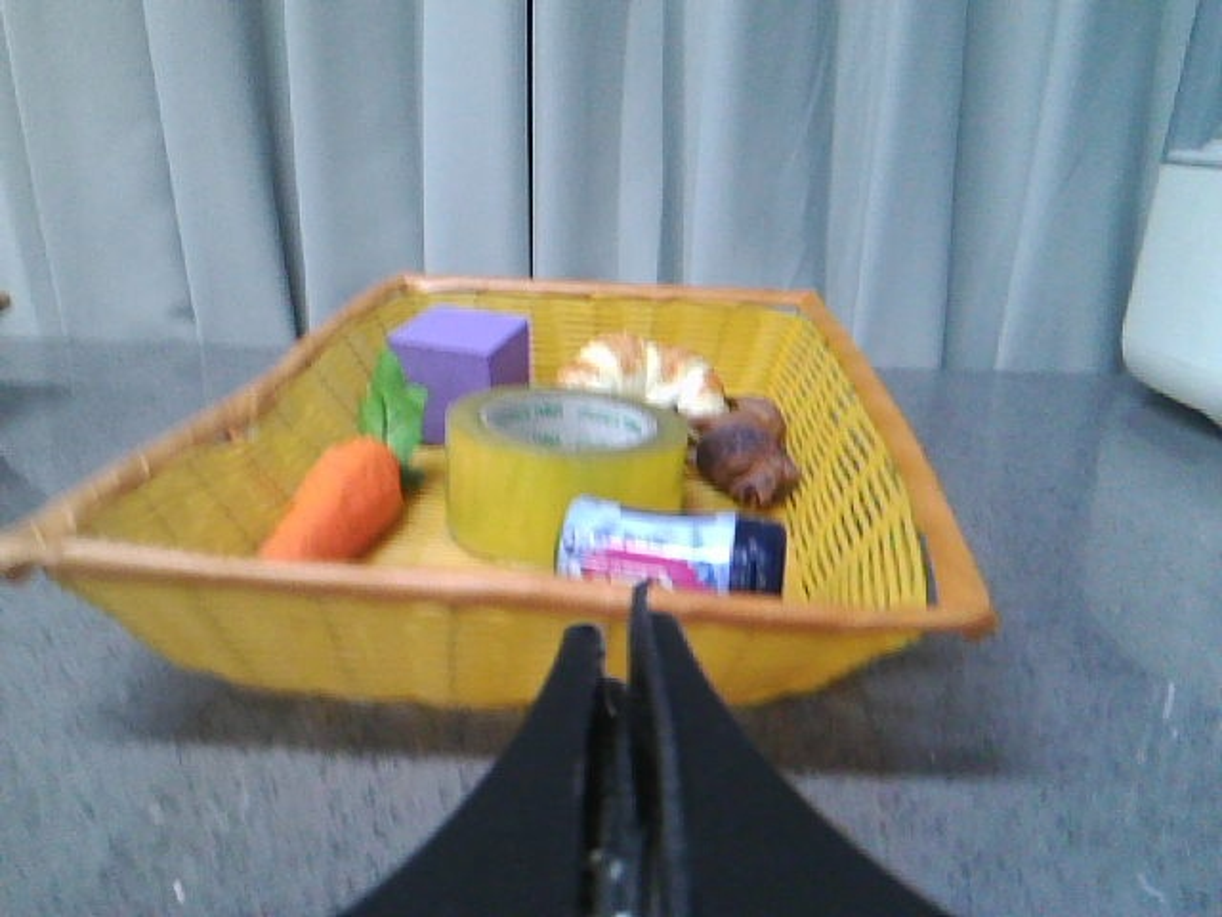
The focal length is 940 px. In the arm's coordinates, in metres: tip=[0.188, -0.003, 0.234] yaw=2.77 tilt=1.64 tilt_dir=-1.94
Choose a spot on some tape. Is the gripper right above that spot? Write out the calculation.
Tape: pixel (527, 449)
Going straight down, the gripper lands: below the picture
Error right in the picture ≈ -0.040 m
Error up in the picture ≈ 0.265 m
Picture right, in the arm's axes = (cos(yaw), sin(yaw)) = (cos(2.77), sin(2.77)) = (-0.932, 0.363)
Picture up, in the arm's axes = (-sin(yaw), cos(yaw)) = (-0.363, -0.932)
Move = error right · picture right + error up · picture up = -0.040 · (-0.932, 0.363) + 0.265 · (-0.363, -0.932) = (-0.059, -0.262) m
Goal = tip + move = (0.188, -0.003) + (-0.059, -0.262) = (0.129, -0.265) m
Length of the move = √((-0.059)² + (-0.262)²) = 0.269 m
Lined up (within 0.02 m)? 0.269 ≥ 0.02, so no
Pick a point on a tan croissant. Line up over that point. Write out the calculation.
Tan croissant: pixel (625, 363)
Going straight down, the gripper lands: below the picture
Error right in the picture ≈ 0.001 m
Error up in the picture ≈ 0.407 m
Picture right, in the arm's axes = (cos(yaw), sin(yaw)) = (cos(2.77), sin(2.77)) = (-0.932, 0.363)
Picture up, in the arm's axes = (-sin(yaw), cos(yaw)) = (-0.363, -0.932)
Move = error right · picture right + error up · picture up = 0.001 · (-0.932, 0.363) + 0.407 · (-0.363, -0.932) = (-0.149, -0.379) m
Goal = tip + move = (0.188, -0.003) + (-0.149, -0.379) = (0.039, -0.382) m
Length of the move = √((-0.149)² + (-0.379)²) = 0.407 m
Already lined up (within 0.02 m)? 0.407 ≥ 0.02, so no
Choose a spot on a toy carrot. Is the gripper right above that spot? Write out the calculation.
Toy carrot: pixel (350, 497)
Going straight down, the gripper lands: below the picture
Error right in the picture ≈ -0.117 m
Error up in the picture ≈ 0.269 m
Picture right, in the arm's axes = (cos(yaw), sin(yaw)) = (cos(2.77), sin(2.77)) = (-0.932, 0.363)
Picture up, in the arm's axes = (-sin(yaw), cos(yaw)) = (-0.363, -0.932)
Move = error right · picture right + error up · picture up = -0.117 · (-0.932, 0.363) + 0.269 · (-0.363, -0.932) = (0.011, -0.293) m
Goal = tip + move = (0.188, -0.003) + (0.011, -0.293) = (0.199, -0.296) m
Length of the move = √(0.011² + (-0.293)²) = 0.293 m
Lined up (within 0.02 m)? 0.293 ≥ 0.02, so no
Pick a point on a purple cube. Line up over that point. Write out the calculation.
Purple cube: pixel (455, 348)
Going straight down, the gripper lands: below the picture
Error right in the picture ≈ -0.089 m
Error up in the picture ≈ 0.385 m
Picture right, in the arm's axes = (cos(yaw), sin(yaw)) = (cos(2.77), sin(2.77)) = (-0.932, 0.363)
Picture up, in the arm's axes = (-sin(yaw), cos(yaw)) = (-0.363, -0.932)
Move = error right · picture right + error up · picture up = -0.089 · (-0.932, 0.363) + 0.385 · (-0.363, -0.932) = (-0.057, -0.391) m
Goal = tip + move = (0.188, -0.003) + (-0.057, -0.391) = (0.131, -0.394) m
Length of the move = √((-0.057)² + (-0.391)²) = 0.395 m
Already lined up (within 0.02 m)? 0.395 ≥ 0.02, so no
